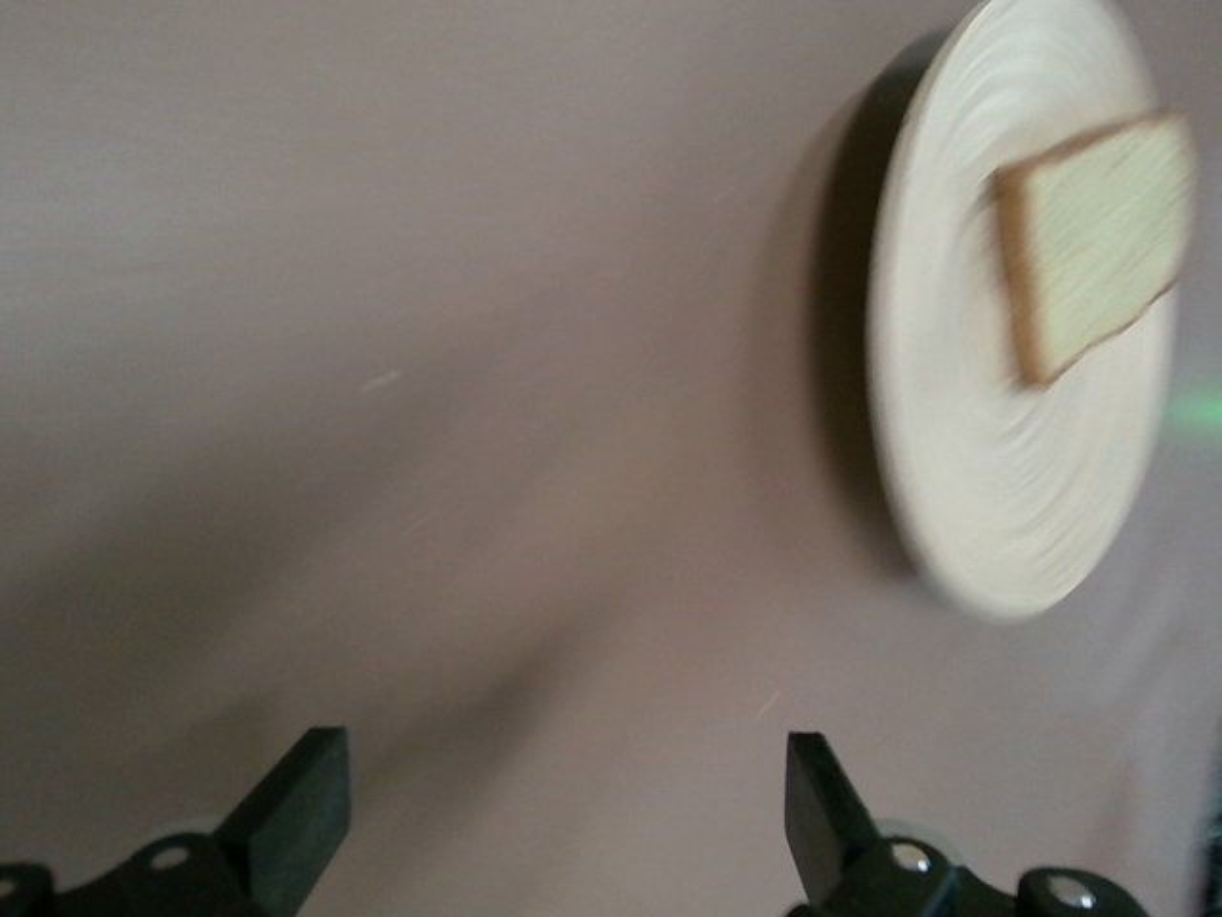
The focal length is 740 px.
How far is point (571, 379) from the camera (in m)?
0.242
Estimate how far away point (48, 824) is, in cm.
16.9
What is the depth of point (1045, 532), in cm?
38.8
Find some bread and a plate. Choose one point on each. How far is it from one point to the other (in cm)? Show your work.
Bread: pixel (1091, 251), depth ≈ 37.1 cm
Plate: pixel (995, 440), depth ≈ 36.1 cm
Offset in the image plane ≈ 11.0 cm
Depth offset = 37.1 - 36.1 = 1.0 cm
Total distance = √(offset in the image plane² + depth offset²) = √(11.0² + 1.0²) = 11.0 cm
